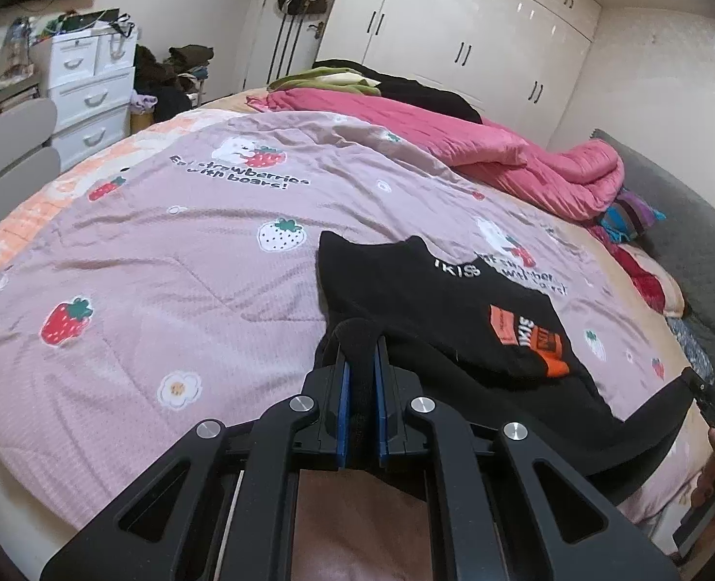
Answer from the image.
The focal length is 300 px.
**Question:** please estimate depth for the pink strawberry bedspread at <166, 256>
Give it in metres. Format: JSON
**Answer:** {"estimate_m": 0.285}

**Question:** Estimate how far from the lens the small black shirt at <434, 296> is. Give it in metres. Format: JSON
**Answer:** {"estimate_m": 0.371}

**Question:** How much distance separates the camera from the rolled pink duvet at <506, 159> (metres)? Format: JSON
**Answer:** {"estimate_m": 0.945}

